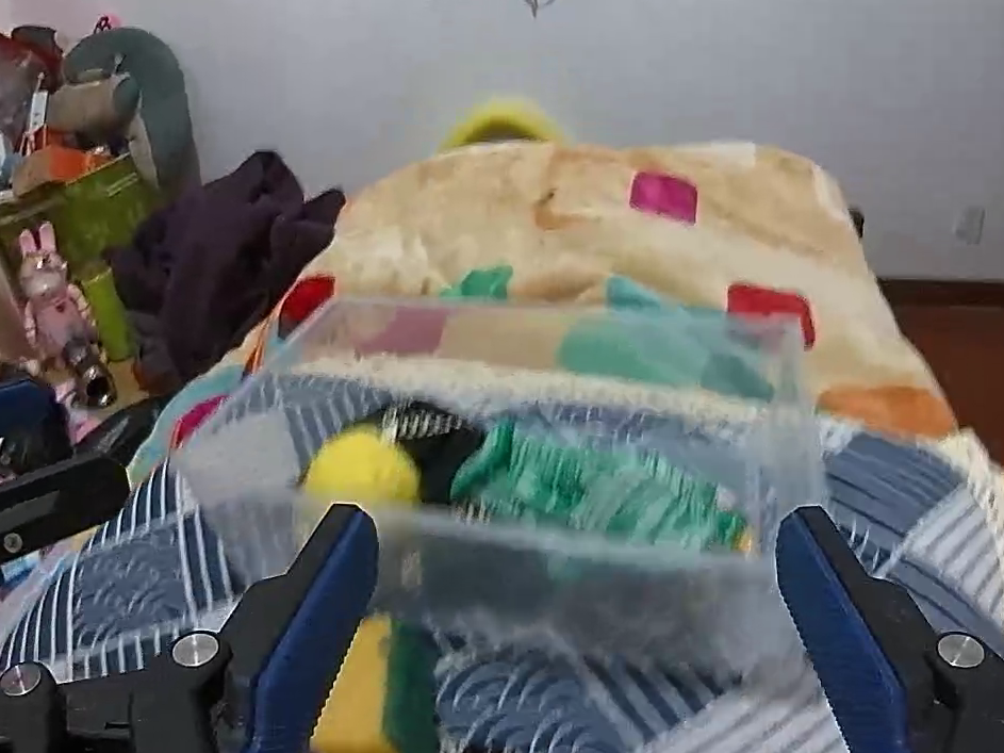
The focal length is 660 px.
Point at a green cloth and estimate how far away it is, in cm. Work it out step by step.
Pixel: (630, 495)
Edge pixels: (466, 461), (746, 528)
Span in the image = sqrt((746 - 466)^2 + (528 - 461)^2) = 288 px
Real span: about 11.7 cm
Depth = focal length * real span / span in the image = 660 * 11.7 / 288 = 26.8 cm
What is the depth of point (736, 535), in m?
0.256
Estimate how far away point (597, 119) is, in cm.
154.0
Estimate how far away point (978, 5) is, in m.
1.253
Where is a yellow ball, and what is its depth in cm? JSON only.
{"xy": [358, 467], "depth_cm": 25.6}
